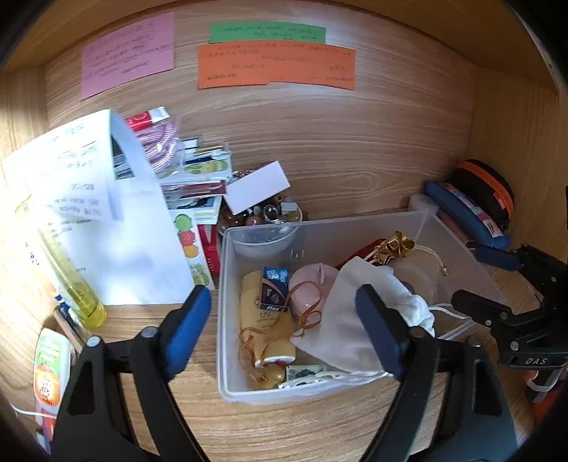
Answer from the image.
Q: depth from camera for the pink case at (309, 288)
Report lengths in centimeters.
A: Looks like 19.7 cm.
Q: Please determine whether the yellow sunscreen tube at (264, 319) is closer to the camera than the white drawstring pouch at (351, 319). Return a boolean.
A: false
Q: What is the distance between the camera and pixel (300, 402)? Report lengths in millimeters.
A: Roughly 143 mm.
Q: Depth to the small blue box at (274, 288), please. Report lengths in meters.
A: It's 0.203 m away.
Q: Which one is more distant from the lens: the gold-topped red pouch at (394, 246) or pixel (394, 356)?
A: The gold-topped red pouch at (394, 246).
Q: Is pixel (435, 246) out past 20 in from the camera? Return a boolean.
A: false
